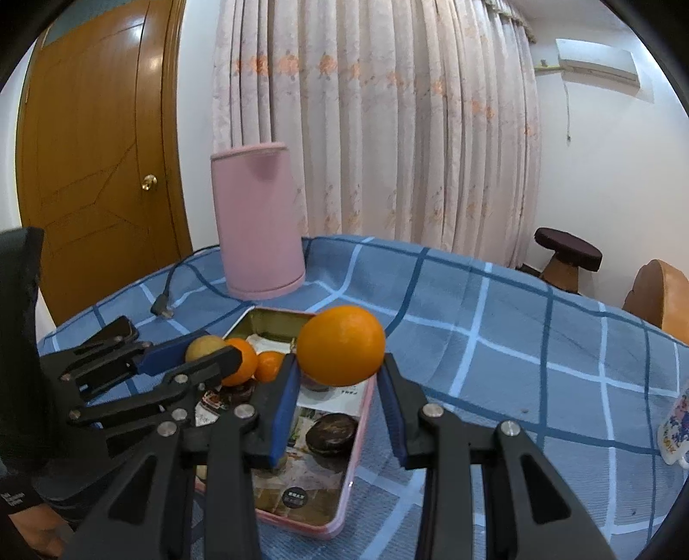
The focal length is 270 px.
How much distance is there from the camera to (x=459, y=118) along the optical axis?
111.5 centimetres

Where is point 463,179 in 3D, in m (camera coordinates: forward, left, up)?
(1.349, -0.766, 0.695)

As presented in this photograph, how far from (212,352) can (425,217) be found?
1391mm

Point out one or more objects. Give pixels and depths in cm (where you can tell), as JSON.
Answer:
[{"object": "blue checked tablecloth", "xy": [517, 345], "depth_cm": 27.3}, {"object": "painted mug", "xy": [674, 424]}]

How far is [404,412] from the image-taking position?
7.5cm

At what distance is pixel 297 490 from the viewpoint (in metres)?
0.15

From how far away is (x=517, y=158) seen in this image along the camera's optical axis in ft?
4.89

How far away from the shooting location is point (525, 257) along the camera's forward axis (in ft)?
6.75

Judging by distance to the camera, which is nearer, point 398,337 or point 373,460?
point 373,460

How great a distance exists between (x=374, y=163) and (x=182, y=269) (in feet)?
3.26

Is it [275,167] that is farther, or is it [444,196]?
[444,196]

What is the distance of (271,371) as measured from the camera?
230mm

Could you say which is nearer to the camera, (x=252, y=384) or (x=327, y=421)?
(x=327, y=421)

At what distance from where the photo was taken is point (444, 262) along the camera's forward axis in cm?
36.8

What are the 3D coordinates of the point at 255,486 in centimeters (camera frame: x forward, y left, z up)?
(15.4, 6.1, -14.4)

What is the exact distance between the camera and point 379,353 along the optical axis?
0.346ft

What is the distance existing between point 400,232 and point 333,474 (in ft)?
4.29

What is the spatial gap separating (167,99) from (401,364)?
3.827 ft
